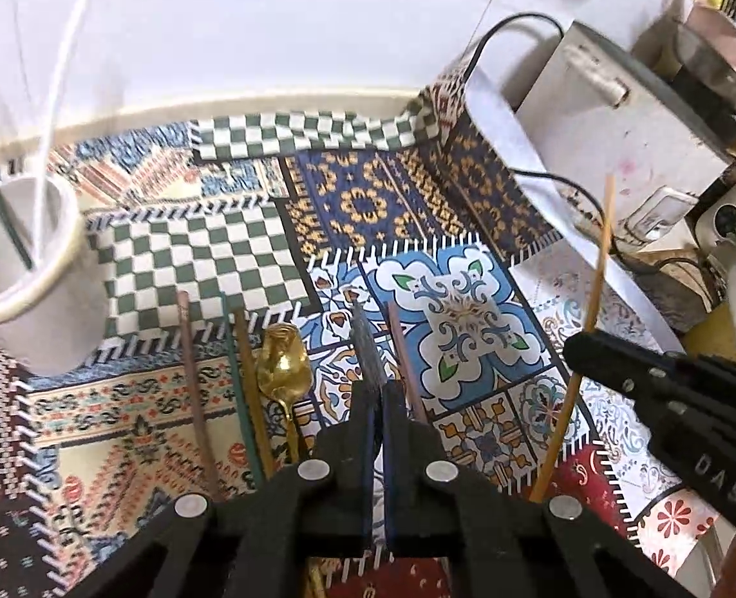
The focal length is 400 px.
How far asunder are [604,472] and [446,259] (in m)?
0.224

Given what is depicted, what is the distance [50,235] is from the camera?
158 millimetres

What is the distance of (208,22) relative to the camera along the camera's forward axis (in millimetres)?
238

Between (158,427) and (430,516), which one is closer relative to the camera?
(430,516)

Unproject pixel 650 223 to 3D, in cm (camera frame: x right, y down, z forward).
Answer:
(29.5, -7.9, 33.3)

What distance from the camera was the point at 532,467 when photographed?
0.244 m

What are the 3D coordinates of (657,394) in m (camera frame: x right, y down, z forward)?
(0.109, 0.037, 0.117)

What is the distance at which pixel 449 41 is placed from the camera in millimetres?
346

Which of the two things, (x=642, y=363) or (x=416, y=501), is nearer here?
(x=416, y=501)

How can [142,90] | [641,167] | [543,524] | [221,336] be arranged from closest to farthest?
[543,524]
[221,336]
[142,90]
[641,167]

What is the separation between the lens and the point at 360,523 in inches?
2.77

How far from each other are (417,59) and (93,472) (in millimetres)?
446

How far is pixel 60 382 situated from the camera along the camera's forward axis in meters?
0.183

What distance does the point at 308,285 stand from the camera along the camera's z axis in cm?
26.9

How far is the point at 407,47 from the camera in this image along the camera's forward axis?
339 millimetres

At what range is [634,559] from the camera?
49 millimetres

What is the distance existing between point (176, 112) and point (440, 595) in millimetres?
407

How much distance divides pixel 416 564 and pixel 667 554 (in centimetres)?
25.2

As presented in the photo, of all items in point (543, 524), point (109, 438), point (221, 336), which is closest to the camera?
point (543, 524)

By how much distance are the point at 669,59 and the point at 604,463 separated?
62.7 cm

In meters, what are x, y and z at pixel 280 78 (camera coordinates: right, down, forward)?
(-0.082, -0.202, 0.318)

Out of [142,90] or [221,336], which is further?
[142,90]

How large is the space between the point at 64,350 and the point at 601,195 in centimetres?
45.2
